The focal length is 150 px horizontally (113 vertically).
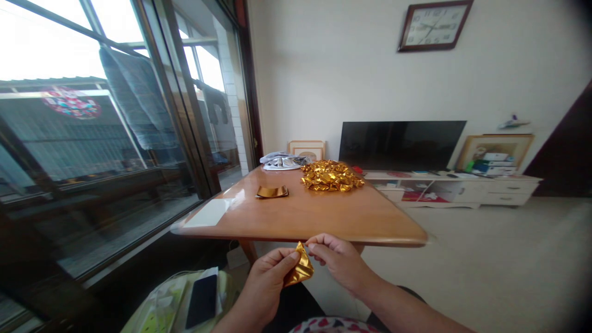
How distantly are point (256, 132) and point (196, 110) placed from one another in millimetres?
869

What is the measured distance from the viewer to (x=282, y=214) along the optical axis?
1.775ft

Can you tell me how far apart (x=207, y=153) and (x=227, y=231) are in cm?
70.2

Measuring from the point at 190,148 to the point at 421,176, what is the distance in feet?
7.540

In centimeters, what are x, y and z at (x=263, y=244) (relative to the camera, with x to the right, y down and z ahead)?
(-20.5, 58.3, 88.3)

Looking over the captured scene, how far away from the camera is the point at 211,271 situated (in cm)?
61.2

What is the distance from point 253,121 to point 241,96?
0.336 metres

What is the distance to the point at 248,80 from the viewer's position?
4.689ft

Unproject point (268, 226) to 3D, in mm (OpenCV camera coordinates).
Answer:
(-94, 240, 474)

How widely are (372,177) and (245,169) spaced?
5.175 ft

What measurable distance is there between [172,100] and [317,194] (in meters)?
0.995

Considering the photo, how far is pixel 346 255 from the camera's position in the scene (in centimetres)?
25.1

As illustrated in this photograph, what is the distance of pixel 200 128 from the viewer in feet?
2.797

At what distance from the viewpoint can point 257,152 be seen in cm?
176.3

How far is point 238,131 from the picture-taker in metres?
1.709

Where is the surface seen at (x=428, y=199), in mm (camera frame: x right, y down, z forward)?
(1602, 470, 1808)

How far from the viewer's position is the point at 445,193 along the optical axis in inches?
73.30

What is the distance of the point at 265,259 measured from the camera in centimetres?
28.1
